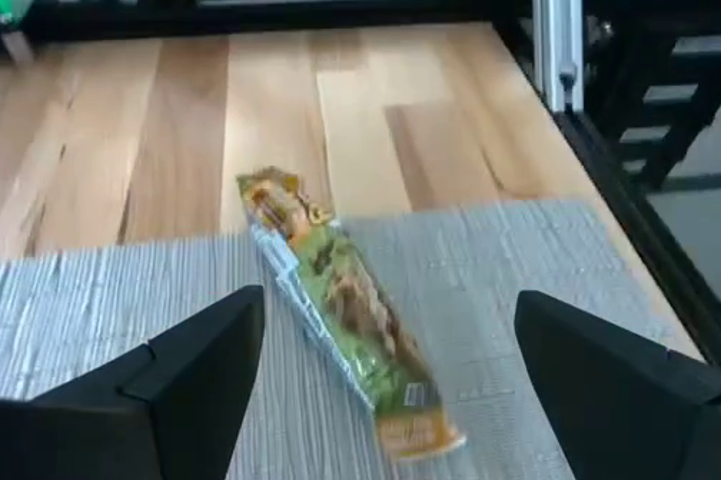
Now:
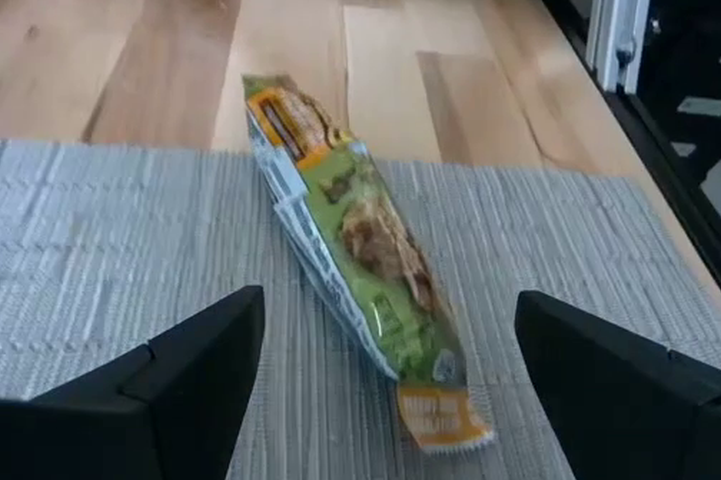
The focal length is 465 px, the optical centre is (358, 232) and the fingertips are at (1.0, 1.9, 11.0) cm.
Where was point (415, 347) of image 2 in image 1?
[387, 385]
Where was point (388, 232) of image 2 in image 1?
[362, 294]
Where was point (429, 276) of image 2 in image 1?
[397, 325]
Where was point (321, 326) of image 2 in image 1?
[323, 369]
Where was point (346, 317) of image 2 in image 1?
[338, 365]
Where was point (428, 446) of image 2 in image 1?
[404, 458]
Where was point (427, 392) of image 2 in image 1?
[400, 416]
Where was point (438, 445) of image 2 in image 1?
[414, 455]
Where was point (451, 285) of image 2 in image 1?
[425, 320]
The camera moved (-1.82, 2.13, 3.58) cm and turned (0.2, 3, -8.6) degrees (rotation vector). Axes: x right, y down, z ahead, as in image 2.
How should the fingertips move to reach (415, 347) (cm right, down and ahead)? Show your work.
Same point in image 1: (387, 385)
Lens distortion: small
Without the rotation = (387, 385) rotated by (-0.2, -3, 8.6) degrees = (339, 387)
Disparity in x = 339 - 415 = -76 px
Pixels from centre = 339 - 358 = -19 px
Depth = (focal length × move right - pixels from centre × move ahead) / disparity = (465 × (-1.82) - (-19) × 3.58) / (-76) = (-846.3 - (-68.02)) / (-76) = -778.28 / (-76) = 10.2 cm
Right of the camera = (x - centre x) × depth / focal length = (415 - 358) × 10.2 / 465 = 1.3 cm
Down from the camera = (y - centre y) × depth / focal length = (347 - 232) × 10.2 / 465 = 2.5 cm
From the fingertips = (right, down, depth) - fingertips = (1.3, 2.5, 10.2) - (1.0, 1.9, 11.0) = (0.3, 0.6, -0.8) cm
Between the fingers? yes
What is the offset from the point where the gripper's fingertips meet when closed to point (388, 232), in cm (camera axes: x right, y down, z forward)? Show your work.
Same point in image 1: (362, 294)
Lens distortion: small
Without the rotation = (362, 294) rotated by (-0.2, -3, 8.6) degrees = (328, 294)
Disparity in y = 294 - 232 = 62 px
Pixels from centre = 294 - 232 = 62 px
Depth = (focal length × move down - pixels from centre × move ahead) / disparity = (465 × 2.13 - 62 × 3.58) / 62 = (990.45 - 221.96) / 62 = 768.49 / 62 = 12.4 cm
Right of the camera = (x - centre x) × depth / focal length = (388 - 358) × 12.4 / 465 = 0.8 cm
Down from the camera = (y - centre y) × depth / focal length = (232 - 232) × 12.4 / 465 = 0.0 cm
From the fingertips = (right, down, depth) - fingertips = (0.8, 0.0, 12.4) - (1.0, 1.9, 11.0) = (-0.2, -1.9, 1.4) cm
Between the fingers? no
